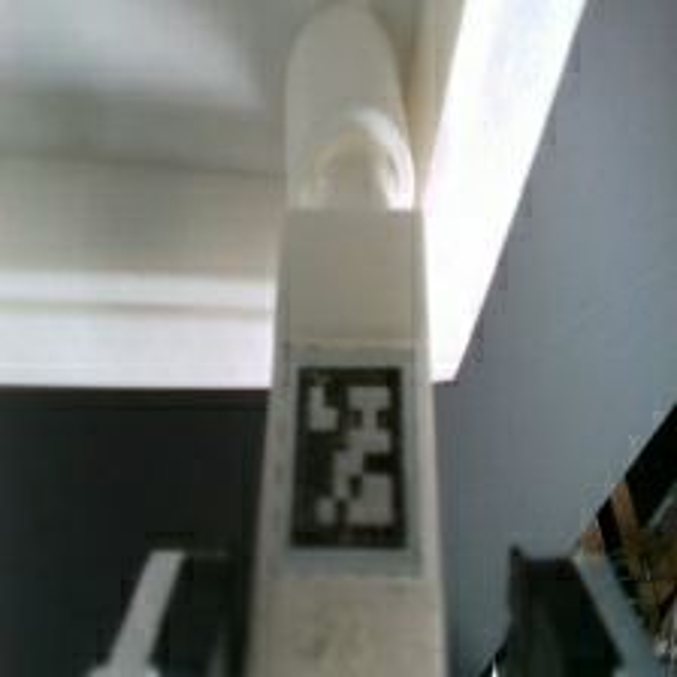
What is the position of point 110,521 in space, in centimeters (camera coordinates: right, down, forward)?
(-12.2, 5.5, 25.1)

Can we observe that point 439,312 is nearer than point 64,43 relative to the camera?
No

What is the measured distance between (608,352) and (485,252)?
0.120 meters

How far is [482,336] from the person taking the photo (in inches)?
8.11

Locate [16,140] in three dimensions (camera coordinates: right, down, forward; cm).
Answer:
(-9.3, -3.1, 13.5)

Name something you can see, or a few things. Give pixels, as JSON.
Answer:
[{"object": "leg", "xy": [358, 364]}]

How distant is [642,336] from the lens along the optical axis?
21.9 cm

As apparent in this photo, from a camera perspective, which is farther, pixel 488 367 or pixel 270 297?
pixel 488 367

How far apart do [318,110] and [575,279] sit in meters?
0.131

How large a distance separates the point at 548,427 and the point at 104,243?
0.212m

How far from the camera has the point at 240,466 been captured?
0.238 m

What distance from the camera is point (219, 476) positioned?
0.240 metres

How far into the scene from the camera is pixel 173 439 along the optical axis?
222 millimetres

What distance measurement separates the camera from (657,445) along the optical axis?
1.039 meters

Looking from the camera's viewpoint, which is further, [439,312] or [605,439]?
[605,439]

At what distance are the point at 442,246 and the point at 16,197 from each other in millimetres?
118

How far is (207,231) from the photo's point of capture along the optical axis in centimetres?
13.8

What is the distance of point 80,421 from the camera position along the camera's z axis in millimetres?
208
